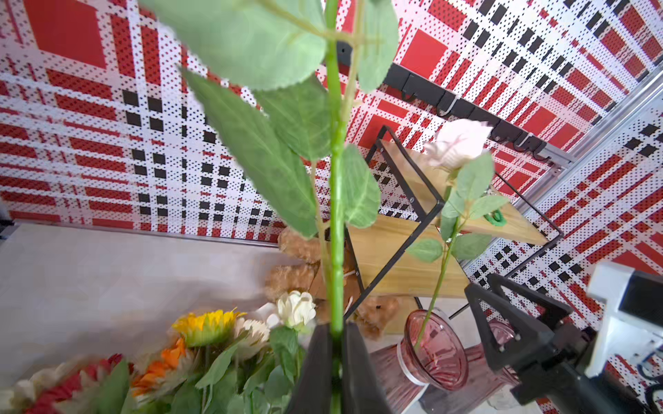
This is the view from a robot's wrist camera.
Prompt: Which is more close to camera, the point at column 421, row 71 or the point at column 609, row 107?
Response: The point at column 421, row 71.

Prompt: At what distance from the camera does the point at column 83, row 100 appear? Report lengths in centimeters.
Response: Looks like 35 cm.

Prompt: Between the point at column 609, row 107 and the point at column 83, row 100, what's the distance? Report lengths in centimeters.
Response: That's roughly 107 cm.

Prompt: From where the camera stands, is the point at column 60, row 298 or the point at column 101, row 214 closer?
Response: The point at column 60, row 298 is nearer.

Prompt: how far the point at column 147, row 388 from the point at column 60, row 298
Report lengths in centimeters.
Response: Roughly 23 cm in a straight line.

Prompt: At what distance from the camera does the point at column 147, row 388 appear? Report lengths in centimeters.
Response: 29 cm from the camera.

Prompt: How far is the point at column 74, row 245 from where the picture was taken? Report lengths in centimeters.
Response: 43 cm from the camera.

